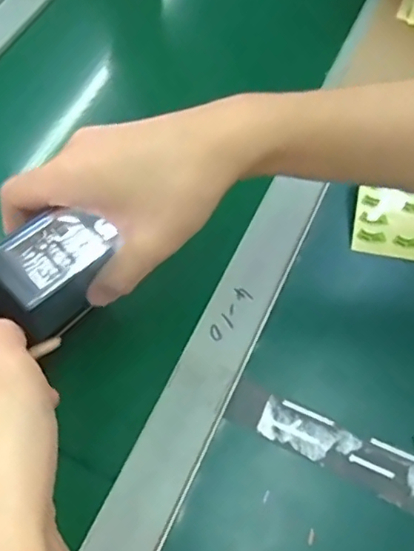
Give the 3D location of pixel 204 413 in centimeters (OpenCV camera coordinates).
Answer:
(-0.2, 9.1, 37.4)

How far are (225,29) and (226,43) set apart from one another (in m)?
0.046

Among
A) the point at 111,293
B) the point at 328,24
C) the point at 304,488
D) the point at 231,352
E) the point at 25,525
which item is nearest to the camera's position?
the point at 25,525

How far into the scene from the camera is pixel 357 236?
0.446 m

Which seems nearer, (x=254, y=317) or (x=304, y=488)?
(x=304, y=488)

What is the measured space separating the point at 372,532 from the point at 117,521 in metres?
0.153

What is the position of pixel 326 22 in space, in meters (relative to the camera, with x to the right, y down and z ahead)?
(0.231, -0.494, 1.139)

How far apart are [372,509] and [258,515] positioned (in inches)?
2.72

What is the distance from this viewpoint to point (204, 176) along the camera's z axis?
28.7cm

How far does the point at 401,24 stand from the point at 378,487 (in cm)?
44.3

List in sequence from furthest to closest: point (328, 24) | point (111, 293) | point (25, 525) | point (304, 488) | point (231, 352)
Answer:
point (328, 24) → point (231, 352) → point (304, 488) → point (111, 293) → point (25, 525)

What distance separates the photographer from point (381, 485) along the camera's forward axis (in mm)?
363

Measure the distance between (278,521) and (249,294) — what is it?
15.4cm

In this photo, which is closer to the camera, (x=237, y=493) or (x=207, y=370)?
(x=237, y=493)

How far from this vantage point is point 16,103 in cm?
73.5

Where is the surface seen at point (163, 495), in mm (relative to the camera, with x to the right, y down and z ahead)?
(-27, 137, 353)

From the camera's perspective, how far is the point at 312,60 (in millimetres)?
1276

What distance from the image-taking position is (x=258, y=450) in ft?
1.205

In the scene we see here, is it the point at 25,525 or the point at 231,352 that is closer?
the point at 25,525

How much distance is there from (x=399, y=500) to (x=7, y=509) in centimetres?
25.3

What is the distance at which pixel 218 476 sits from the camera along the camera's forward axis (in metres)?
0.359

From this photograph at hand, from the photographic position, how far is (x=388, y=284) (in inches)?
18.00

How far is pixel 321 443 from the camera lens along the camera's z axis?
0.373 meters
